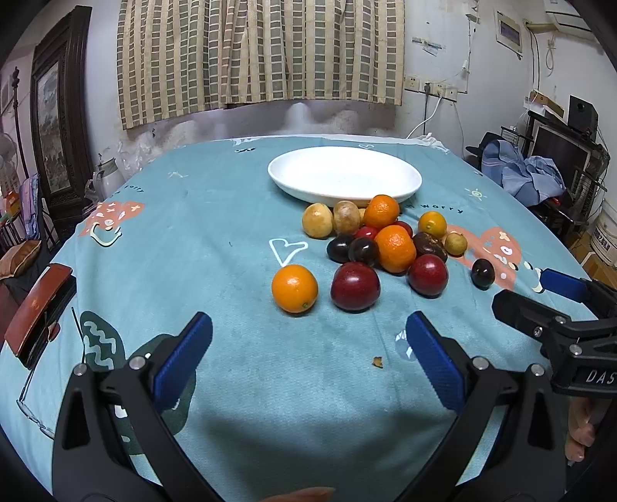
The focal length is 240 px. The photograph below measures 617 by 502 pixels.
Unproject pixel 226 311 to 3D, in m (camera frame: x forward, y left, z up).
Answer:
(0.186, 0.069, -0.056)

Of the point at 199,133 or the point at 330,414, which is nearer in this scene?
the point at 330,414

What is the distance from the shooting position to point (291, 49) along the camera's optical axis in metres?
0.821

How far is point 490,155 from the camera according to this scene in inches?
33.44

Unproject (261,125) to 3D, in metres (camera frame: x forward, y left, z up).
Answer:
(1.065, 0.233, 0.599)

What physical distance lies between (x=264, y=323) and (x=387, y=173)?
1.180 feet

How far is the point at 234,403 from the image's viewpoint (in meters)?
0.124

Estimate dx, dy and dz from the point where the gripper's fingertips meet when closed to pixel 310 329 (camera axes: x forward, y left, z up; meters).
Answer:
(0.044, -0.002, -0.030)

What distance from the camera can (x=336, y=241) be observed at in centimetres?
23.5

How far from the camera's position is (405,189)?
13.95 inches

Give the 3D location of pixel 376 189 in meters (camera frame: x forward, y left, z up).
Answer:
(0.366, -0.110, 0.090)

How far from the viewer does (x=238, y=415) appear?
0.118 metres

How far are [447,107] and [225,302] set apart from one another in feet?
4.659

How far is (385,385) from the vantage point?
0.133m

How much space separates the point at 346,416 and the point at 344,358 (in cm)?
4.4

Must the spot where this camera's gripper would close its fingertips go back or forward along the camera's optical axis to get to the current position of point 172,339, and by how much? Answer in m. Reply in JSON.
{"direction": "back", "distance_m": 0.054}

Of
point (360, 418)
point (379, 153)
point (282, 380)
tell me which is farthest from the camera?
point (379, 153)

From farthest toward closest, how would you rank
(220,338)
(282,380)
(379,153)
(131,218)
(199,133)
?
(199,133) → (379,153) → (131,218) → (220,338) → (282,380)

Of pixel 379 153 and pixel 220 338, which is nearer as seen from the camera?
pixel 220 338

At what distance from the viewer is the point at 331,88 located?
89.7 cm

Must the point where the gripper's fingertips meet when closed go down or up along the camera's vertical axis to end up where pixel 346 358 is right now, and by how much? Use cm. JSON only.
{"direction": "down", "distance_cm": 4.5}

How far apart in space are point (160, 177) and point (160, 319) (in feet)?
1.267

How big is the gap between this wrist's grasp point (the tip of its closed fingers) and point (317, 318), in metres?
0.058

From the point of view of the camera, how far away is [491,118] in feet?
3.187

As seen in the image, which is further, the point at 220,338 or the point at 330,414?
the point at 220,338

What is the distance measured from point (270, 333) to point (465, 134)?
1.498 m

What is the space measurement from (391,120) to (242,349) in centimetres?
125.6
